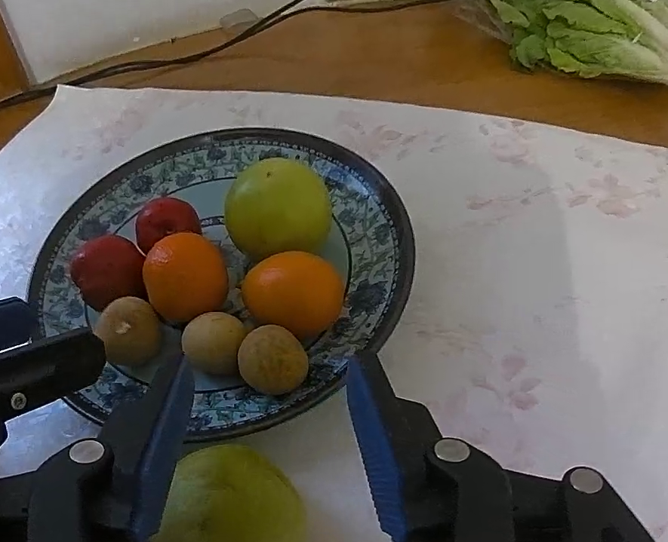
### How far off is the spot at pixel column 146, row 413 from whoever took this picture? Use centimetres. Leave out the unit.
8.9

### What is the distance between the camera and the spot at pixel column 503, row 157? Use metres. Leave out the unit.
0.254

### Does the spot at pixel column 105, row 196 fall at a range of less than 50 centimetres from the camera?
Yes

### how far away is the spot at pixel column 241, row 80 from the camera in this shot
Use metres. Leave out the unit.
0.345

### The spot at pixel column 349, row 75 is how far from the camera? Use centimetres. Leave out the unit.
33.4

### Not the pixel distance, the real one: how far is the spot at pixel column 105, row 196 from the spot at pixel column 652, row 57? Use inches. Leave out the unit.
16.0

